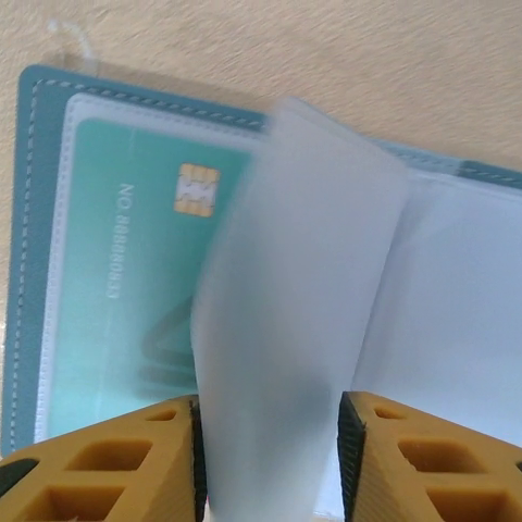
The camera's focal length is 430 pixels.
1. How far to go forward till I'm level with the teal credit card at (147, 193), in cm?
2.4 cm.
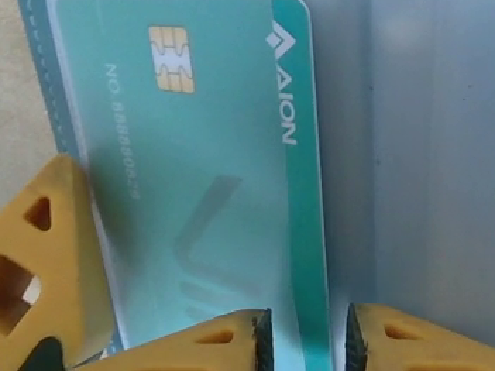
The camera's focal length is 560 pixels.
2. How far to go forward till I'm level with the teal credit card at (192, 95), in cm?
1.6 cm.
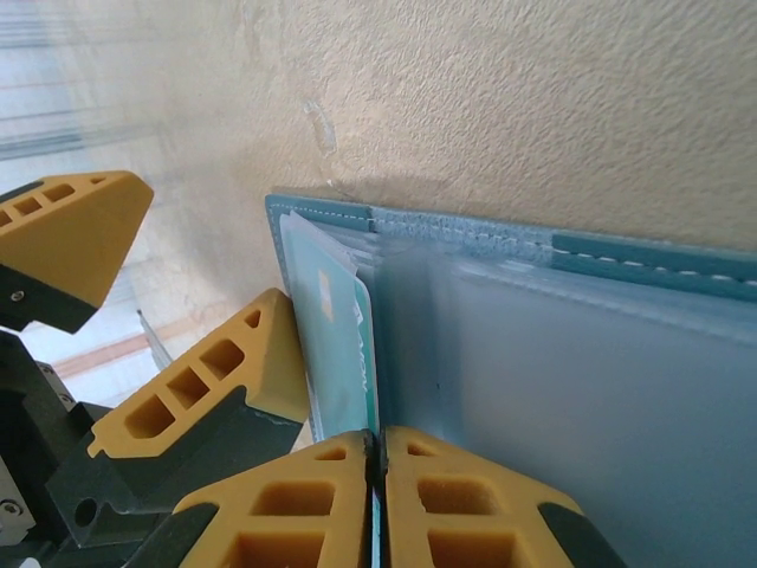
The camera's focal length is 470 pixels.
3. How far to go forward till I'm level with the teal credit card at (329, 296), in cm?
2.8 cm.
